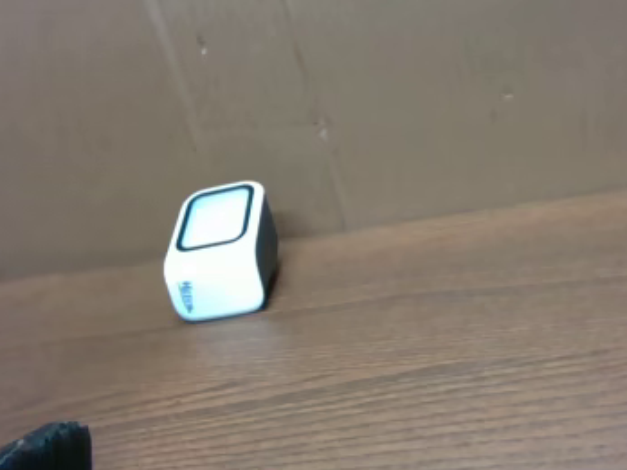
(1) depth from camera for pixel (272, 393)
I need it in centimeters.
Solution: 42.5
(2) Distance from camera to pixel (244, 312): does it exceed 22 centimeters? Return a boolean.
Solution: true
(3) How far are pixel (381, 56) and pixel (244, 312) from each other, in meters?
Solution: 0.280
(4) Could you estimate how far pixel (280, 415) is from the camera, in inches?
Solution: 15.8
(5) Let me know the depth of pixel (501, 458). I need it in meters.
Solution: 0.312
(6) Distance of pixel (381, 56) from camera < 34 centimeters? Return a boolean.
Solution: false
